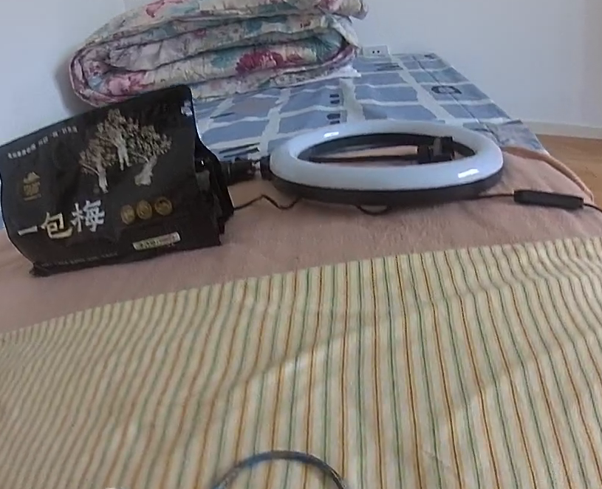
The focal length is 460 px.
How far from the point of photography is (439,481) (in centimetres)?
17.9

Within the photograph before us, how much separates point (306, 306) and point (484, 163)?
241 millimetres

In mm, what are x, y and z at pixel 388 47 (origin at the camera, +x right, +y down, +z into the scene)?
(285, -697, 1453)

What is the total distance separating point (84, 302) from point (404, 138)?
41.5 cm

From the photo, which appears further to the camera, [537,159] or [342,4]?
[342,4]

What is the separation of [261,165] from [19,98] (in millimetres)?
798

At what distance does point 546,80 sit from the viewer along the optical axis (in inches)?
55.89

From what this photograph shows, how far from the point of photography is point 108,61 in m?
1.045

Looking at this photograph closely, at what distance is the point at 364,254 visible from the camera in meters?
0.354

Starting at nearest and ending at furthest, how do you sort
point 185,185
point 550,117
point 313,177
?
1. point 185,185
2. point 313,177
3. point 550,117

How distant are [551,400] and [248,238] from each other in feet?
0.939

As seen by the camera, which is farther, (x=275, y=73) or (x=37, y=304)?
(x=275, y=73)

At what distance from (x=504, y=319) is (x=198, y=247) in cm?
27.2

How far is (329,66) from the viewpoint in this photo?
107.3cm

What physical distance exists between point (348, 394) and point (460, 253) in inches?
6.00

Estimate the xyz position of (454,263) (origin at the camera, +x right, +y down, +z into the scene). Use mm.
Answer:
(111, 11, 318)

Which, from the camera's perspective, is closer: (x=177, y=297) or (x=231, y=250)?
(x=177, y=297)

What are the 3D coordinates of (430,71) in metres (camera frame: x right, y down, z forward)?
(0.325, -0.474, 1.112)

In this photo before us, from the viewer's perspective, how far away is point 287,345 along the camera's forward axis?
0.897 feet

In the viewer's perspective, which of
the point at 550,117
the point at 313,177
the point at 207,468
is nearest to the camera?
the point at 207,468

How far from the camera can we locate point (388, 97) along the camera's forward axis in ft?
2.869

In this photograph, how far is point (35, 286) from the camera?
42.4 centimetres

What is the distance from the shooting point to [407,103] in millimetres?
827
